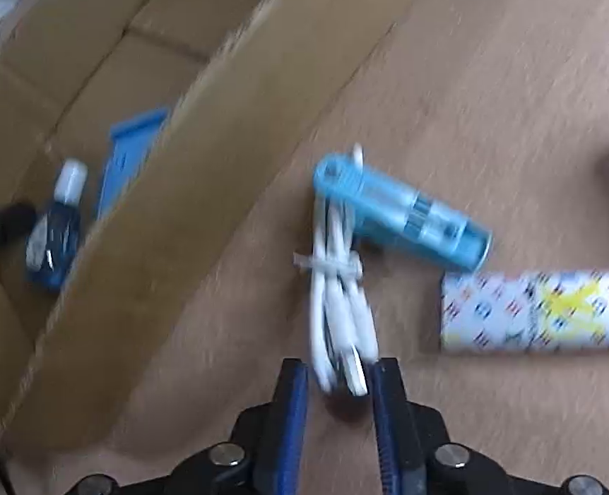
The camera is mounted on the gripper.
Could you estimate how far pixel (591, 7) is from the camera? 0.137 m
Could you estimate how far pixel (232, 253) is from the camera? 0.160 m
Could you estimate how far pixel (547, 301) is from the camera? 0.109 m
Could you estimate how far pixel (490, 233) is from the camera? 0.130 m
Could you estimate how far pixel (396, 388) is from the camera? 0.100 m
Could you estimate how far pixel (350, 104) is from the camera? 0.161 m
